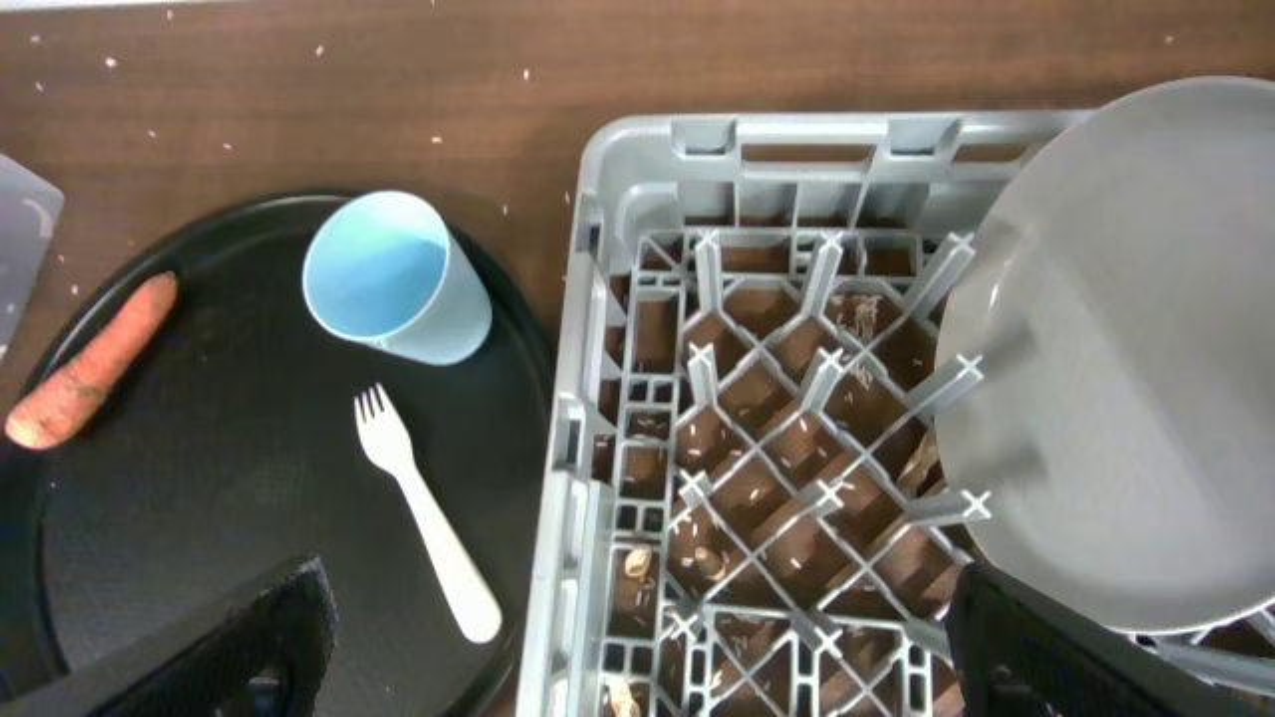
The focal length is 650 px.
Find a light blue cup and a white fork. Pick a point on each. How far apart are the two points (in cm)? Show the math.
Light blue cup: at (391, 287), depth ~ 35.6 cm
White fork: at (383, 431), depth ~ 36.6 cm
Difference in the image plane ~ 8.1 cm
Depth difference = 36.6 - 35.6 = 1.0 cm
Total distance = sqrt(difference in the image plane**2 + depth difference**2) = sqrt(8.1**2 + 1.0**2) = 8.2 cm
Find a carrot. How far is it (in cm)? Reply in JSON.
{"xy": [50, 415], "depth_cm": 38.3}
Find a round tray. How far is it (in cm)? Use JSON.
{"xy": [214, 478], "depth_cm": 38.4}
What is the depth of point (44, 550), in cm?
38.7
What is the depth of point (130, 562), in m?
0.38
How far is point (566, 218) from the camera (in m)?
0.41
